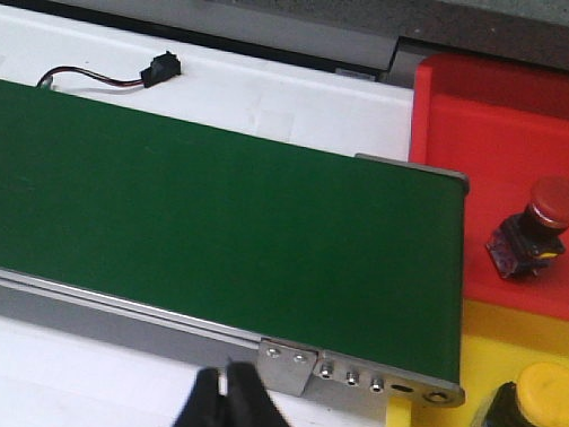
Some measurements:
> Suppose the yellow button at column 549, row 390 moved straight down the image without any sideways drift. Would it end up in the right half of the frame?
yes
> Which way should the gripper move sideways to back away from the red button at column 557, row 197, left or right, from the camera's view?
left
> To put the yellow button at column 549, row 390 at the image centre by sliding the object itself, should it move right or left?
left
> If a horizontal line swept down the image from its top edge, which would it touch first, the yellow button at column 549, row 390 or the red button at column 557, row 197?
the red button
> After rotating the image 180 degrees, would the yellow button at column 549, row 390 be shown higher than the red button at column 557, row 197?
yes
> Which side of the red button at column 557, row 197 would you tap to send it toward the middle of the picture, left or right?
right
